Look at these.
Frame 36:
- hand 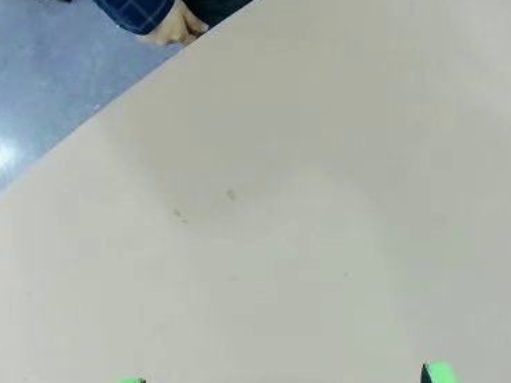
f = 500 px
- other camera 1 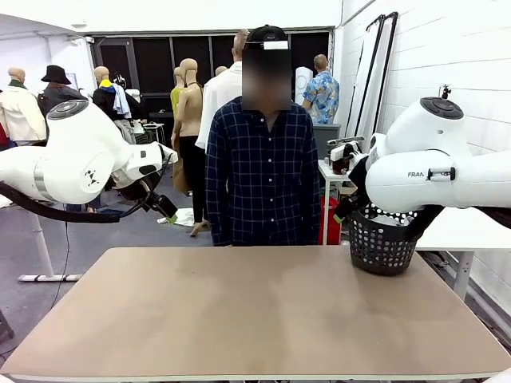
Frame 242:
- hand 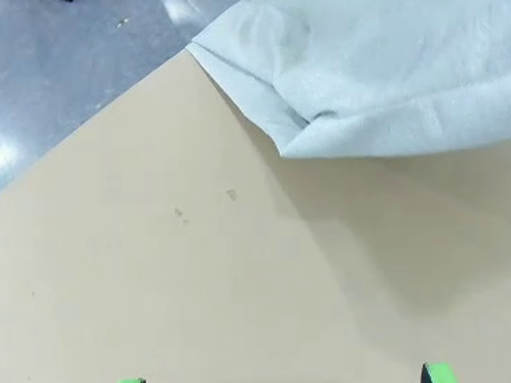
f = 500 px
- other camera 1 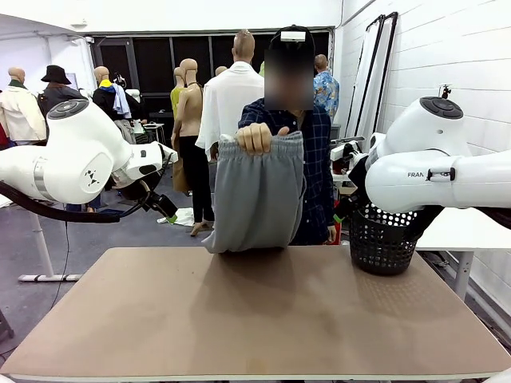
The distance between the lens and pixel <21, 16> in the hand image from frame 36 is 1865 millimetres.
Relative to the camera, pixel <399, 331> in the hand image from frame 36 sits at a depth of 415 millimetres.
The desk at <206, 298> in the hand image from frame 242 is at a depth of 461 millimetres.
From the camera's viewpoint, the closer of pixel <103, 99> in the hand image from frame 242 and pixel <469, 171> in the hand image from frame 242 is pixel <469, 171> in the hand image from frame 242.
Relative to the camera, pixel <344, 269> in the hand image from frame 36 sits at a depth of 443 millimetres.
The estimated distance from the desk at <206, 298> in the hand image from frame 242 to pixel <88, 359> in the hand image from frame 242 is 140 millimetres.
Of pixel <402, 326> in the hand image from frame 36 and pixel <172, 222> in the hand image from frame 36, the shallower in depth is pixel <402, 326> in the hand image from frame 36.
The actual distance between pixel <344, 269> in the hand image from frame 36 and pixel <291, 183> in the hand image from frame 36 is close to 98 millimetres.
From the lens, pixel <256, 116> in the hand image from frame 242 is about 497 millimetres away.
